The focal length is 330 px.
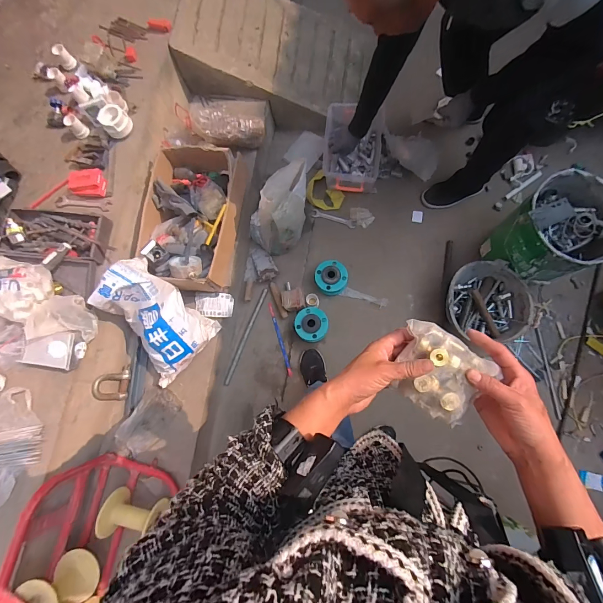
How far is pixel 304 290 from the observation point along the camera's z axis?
1.343m

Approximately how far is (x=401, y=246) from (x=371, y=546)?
132.6cm

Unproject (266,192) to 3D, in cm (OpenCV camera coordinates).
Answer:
(-11.6, -36.1, 108.3)

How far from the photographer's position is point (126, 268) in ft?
3.054

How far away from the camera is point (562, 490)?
0.331 meters

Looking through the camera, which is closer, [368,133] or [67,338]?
[67,338]

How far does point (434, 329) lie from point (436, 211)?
120.7cm

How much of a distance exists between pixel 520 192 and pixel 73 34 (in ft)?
6.491

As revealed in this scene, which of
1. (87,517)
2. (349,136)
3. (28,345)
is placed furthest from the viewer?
(349,136)

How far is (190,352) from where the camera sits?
109.9cm

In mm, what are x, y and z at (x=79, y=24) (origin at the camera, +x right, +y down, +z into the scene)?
(-870, -1086, 1279)

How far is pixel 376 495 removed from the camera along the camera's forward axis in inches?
13.37

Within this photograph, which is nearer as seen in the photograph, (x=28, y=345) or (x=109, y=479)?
(x=28, y=345)

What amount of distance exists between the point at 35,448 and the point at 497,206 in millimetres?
1940

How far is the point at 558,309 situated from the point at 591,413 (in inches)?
15.66

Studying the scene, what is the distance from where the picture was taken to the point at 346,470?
42.7 cm

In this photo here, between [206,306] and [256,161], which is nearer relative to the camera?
[206,306]

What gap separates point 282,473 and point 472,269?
1.150 metres

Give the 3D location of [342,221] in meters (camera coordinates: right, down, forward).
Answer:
(0.178, -0.350, 1.432)

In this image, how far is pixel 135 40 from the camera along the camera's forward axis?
1.239 m

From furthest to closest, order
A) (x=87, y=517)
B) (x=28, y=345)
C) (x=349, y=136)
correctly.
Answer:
1. (x=349, y=136)
2. (x=87, y=517)
3. (x=28, y=345)

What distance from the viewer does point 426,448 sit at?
1.218 meters

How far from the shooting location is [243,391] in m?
1.293
